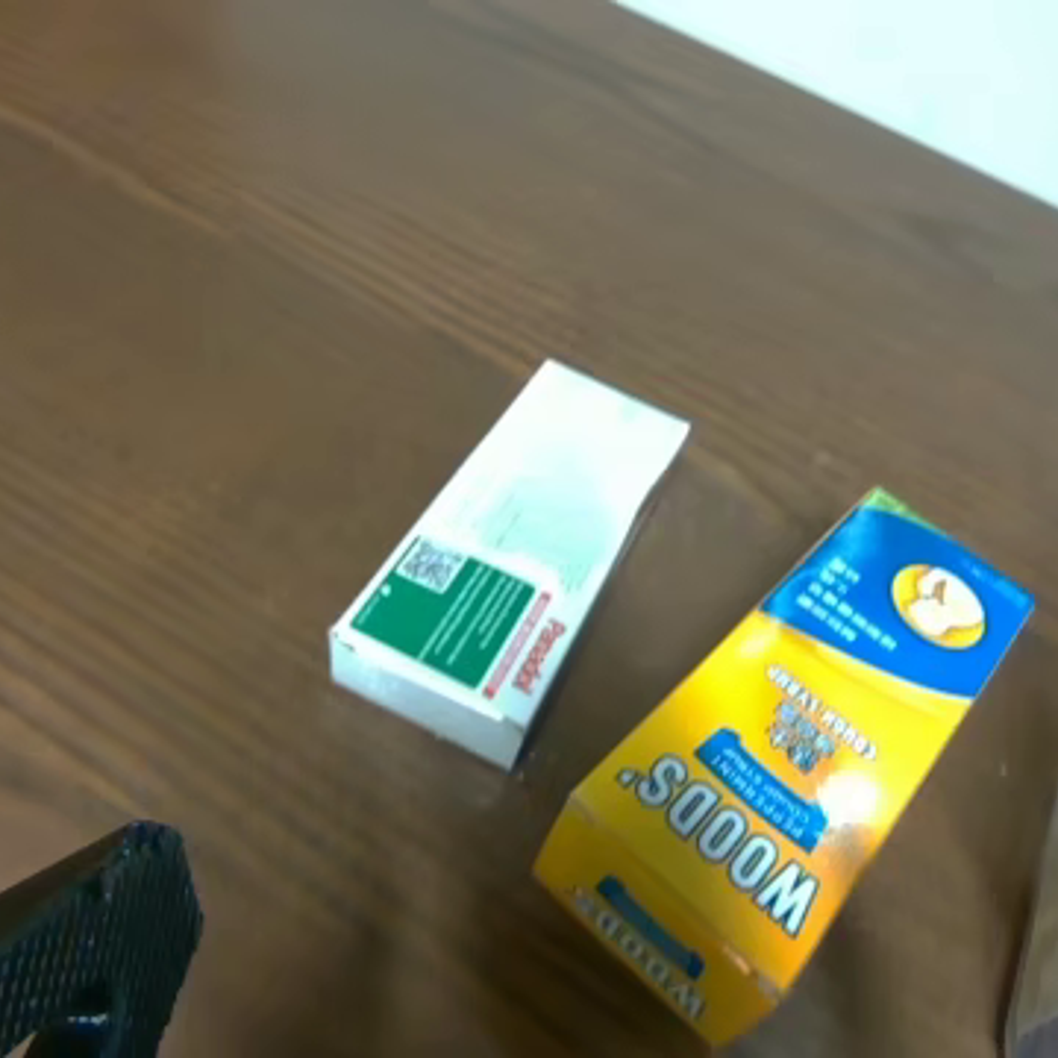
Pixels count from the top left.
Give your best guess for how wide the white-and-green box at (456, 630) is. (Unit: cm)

5 cm.

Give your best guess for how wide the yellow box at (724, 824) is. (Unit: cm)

5 cm.

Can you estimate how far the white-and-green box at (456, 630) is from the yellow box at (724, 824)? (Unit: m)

0.08 m.

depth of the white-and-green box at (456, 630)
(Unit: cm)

23 cm.

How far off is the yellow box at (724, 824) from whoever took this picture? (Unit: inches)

8 in.

